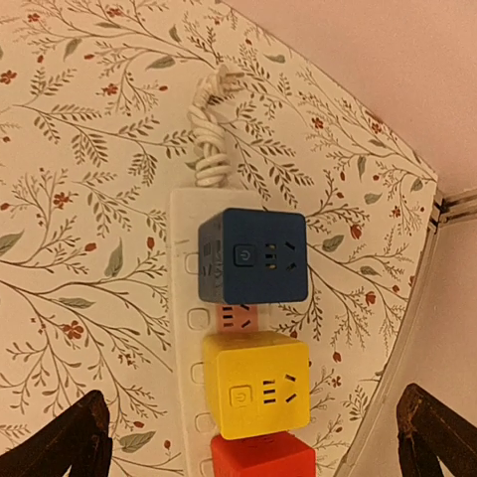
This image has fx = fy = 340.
### Reading the image from its left edge, does the white power strip come later than the red cube seen at [279, 454]?
no

### If the red cube seen at [279, 454] were exchanged with the white power strip, would the red cube seen at [279, 454] have to travel leftward in the camera's view?
yes

### Scrolling through this picture from its lower end, which of the yellow cube seen at [254, 372] or the red cube seen at [279, 454] do you come across first?
the red cube

